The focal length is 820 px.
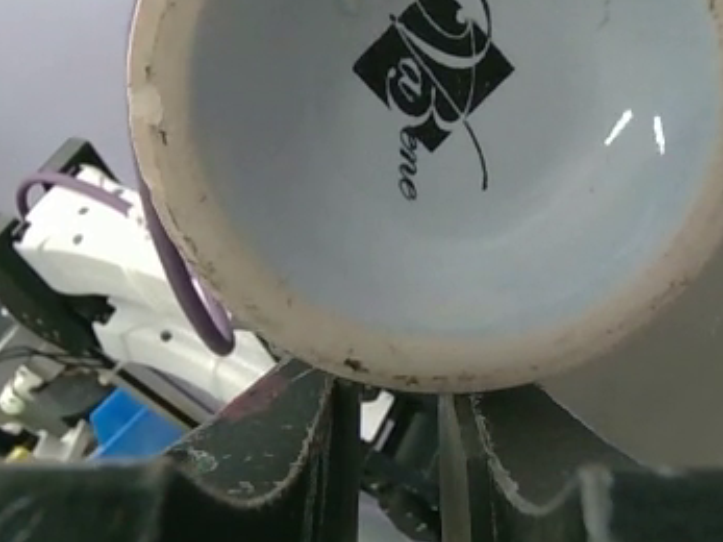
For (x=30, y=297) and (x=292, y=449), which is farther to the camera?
(x=30, y=297)

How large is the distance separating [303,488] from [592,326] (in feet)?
0.134

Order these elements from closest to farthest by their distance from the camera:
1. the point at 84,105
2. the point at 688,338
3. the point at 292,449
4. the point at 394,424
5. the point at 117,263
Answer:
the point at 292,449, the point at 117,263, the point at 394,424, the point at 688,338, the point at 84,105

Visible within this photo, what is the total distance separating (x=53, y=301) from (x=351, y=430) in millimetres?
471

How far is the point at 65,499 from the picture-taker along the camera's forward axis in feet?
0.116

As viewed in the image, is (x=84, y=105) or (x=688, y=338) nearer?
(x=688, y=338)

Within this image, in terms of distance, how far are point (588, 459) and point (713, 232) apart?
0.105 ft

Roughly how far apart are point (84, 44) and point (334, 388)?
69.6cm

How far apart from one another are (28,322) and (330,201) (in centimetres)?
49.8

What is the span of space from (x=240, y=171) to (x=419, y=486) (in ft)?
1.413

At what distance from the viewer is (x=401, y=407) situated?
0.512 m

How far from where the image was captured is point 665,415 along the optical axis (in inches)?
22.01

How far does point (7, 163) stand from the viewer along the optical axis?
30.25 inches

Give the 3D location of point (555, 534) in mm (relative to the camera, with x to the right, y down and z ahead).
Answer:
(11, 14, 45)

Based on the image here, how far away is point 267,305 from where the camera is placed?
92mm

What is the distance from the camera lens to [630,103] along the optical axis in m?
0.093

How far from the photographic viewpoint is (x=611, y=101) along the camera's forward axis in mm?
94

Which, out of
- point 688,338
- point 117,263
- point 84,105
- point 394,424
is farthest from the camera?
point 84,105

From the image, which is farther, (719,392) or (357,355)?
(719,392)

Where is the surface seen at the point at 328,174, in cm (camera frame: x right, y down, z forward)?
(-0.4, -1.2, 9.7)

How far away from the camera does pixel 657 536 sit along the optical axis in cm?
3.3

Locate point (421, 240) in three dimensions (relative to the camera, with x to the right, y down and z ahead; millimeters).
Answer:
(7, -4, 98)

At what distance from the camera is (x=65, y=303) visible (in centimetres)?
52.7
